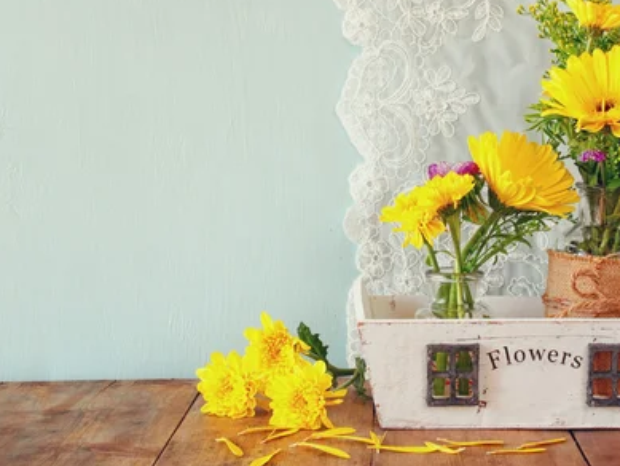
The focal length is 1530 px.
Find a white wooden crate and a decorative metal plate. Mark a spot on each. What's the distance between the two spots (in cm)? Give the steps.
White wooden crate: pixel (531, 375), depth ≈ 124.4 cm
Decorative metal plate: pixel (453, 374), depth ≈ 123.6 cm
Difference across the image ≈ 6.4 cm
Depth difference = 124.4 − 123.6 = 0.8 cm
Straight-line distance = √(difference across the image² + depth difference²) = √(6.4² + 0.8²) = 6.4 cm
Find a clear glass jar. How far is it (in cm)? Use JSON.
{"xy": [611, 224], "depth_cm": 126.3}
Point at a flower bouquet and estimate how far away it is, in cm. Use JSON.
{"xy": [617, 134], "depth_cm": 121.1}
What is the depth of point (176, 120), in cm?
141.7
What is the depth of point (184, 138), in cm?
141.9
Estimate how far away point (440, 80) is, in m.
1.423
